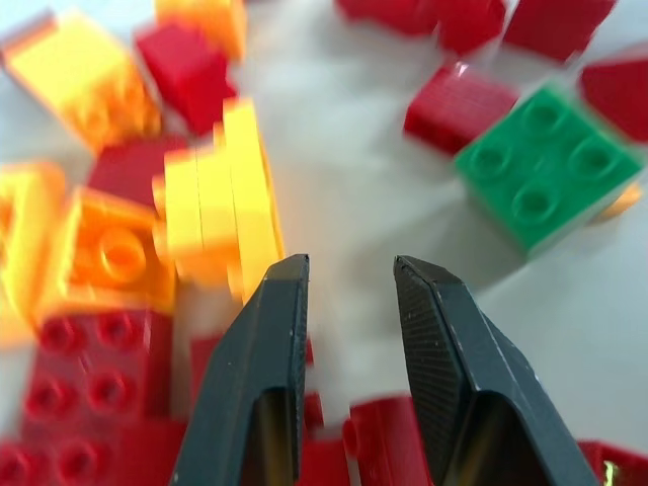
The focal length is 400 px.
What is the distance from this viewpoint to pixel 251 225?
0.108 m

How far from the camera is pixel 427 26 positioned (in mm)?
160

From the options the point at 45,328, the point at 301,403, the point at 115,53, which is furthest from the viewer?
the point at 115,53

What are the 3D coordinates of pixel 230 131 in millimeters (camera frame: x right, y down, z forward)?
(-30, -36, 127)

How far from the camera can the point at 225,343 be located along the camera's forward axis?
66 millimetres

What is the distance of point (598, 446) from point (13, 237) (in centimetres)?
15.3

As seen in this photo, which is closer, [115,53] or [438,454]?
[438,454]

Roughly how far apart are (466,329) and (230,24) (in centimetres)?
15.0

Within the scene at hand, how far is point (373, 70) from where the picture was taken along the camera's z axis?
0.158m

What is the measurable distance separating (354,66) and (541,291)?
0.109 metres

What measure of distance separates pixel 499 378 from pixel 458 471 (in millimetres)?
19

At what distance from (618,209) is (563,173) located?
3.2cm

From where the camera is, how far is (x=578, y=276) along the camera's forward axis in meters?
0.114

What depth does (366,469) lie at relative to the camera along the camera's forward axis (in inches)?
3.44

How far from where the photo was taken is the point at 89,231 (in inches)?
4.41

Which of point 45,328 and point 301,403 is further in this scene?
point 45,328

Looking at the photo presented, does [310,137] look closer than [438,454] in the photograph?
No

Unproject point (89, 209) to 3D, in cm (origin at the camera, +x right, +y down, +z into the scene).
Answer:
(-6.5, -1.0, 11.0)

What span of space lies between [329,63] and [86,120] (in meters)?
0.094

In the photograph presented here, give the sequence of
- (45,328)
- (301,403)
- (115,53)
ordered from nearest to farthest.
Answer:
(301,403)
(45,328)
(115,53)

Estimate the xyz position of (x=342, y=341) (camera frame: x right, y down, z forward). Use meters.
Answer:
(0.005, 0.027, 0.112)

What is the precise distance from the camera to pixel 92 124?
0.467 feet

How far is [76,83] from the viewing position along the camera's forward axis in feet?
0.443
